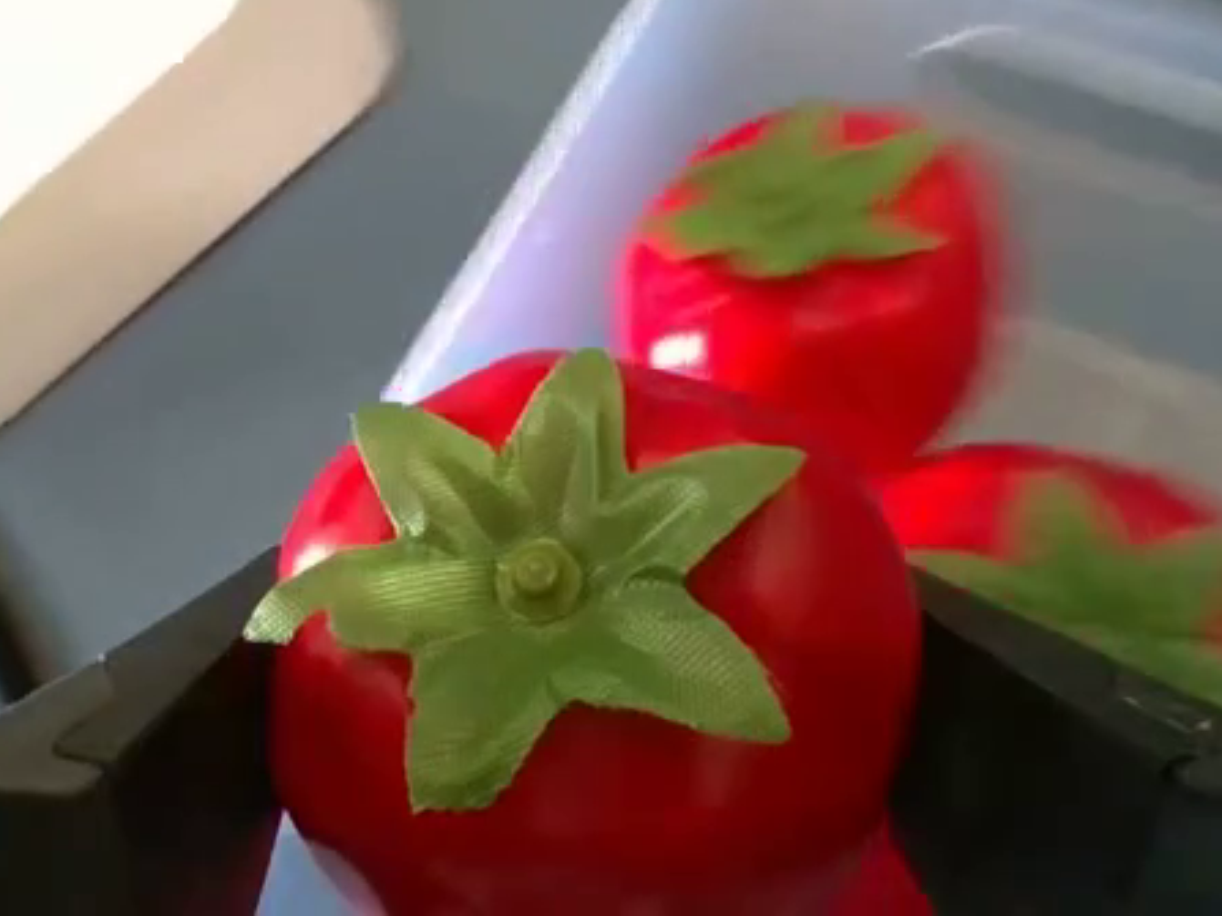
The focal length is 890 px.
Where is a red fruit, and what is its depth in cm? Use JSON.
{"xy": [657, 818], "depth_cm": 6.8}
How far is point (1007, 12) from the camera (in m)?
0.211
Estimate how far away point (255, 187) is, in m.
0.249
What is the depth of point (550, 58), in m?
0.247
